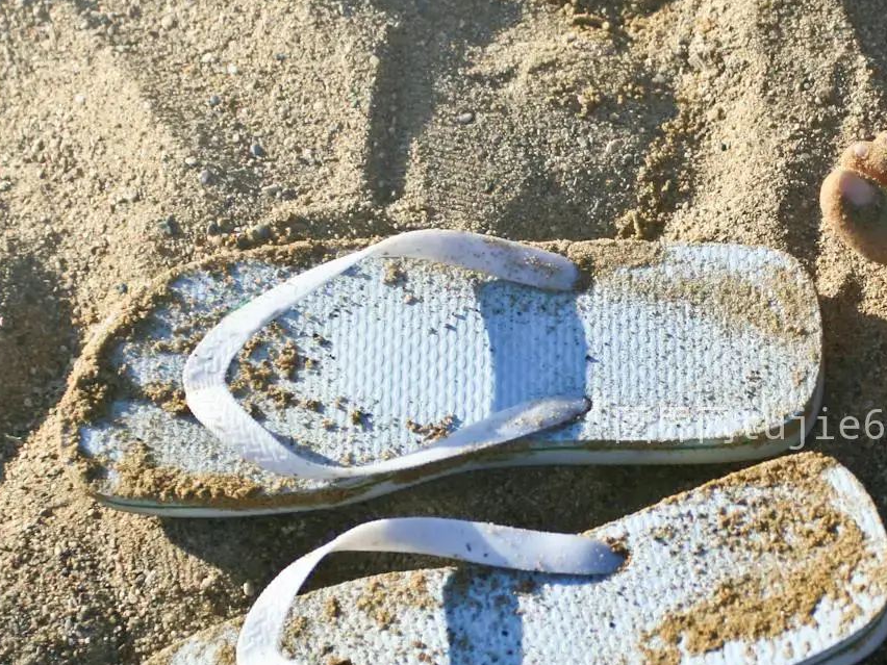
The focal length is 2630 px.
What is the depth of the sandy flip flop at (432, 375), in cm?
93.8
